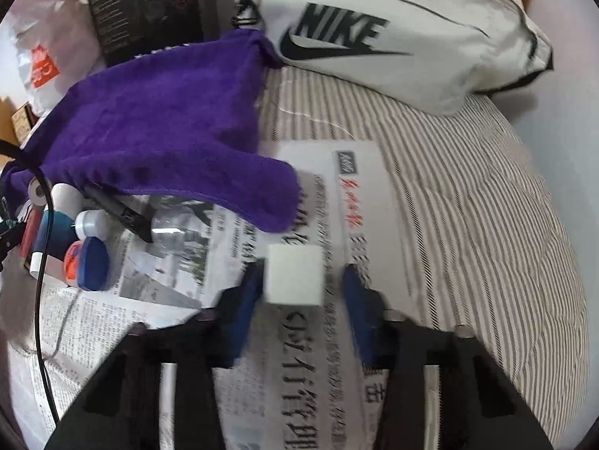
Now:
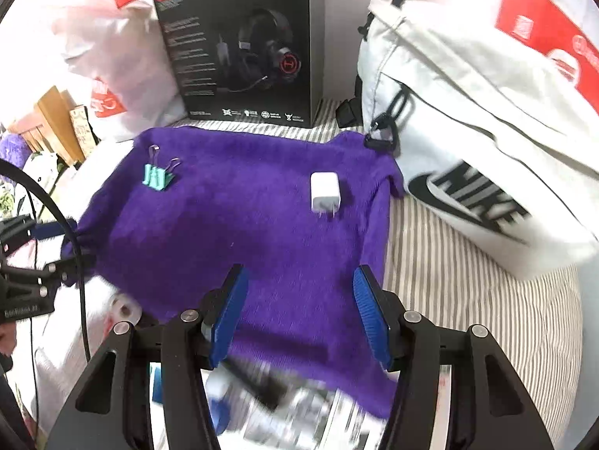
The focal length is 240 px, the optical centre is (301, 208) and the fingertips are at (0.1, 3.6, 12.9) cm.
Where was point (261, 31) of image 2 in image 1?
out of view
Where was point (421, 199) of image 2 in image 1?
[293, 57]
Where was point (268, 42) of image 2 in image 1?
out of view
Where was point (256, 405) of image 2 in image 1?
[133, 244]
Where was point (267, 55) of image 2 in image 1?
[165, 0]
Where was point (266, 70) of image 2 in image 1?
[165, 11]
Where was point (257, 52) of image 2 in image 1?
out of view
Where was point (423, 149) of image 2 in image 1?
[278, 12]
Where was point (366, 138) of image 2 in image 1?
[232, 18]
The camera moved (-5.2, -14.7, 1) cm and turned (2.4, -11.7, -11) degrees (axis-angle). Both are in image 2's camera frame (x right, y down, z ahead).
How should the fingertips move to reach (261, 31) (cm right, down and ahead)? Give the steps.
Match in image 1: out of view, so can't triangulate
Depth by eye ≈ 21.7 cm
Right of the camera ≈ -4.5 cm
Down from the camera ≈ -20.3 cm
From the fingertips = (right, down, depth) - fingertips = (-4.5, -20.3, 21.7) - (0.1, 3.6, 12.9) = (-4.6, -23.9, 8.8) cm
Between the fingers? no
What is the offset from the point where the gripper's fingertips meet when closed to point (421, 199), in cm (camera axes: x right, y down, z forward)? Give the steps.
Match in image 1: (293, 57)
Lens distortion: too large to triangulate
Depth by eye ≈ 22.8 cm
Right of the camera ≈ 12.5 cm
Down from the camera ≈ -1.0 cm
From the fingertips = (right, down, depth) - fingertips = (12.5, -1.0, 22.8) - (0.1, 3.6, 12.9) = (12.4, -4.6, 9.9) cm
Between the fingers? no
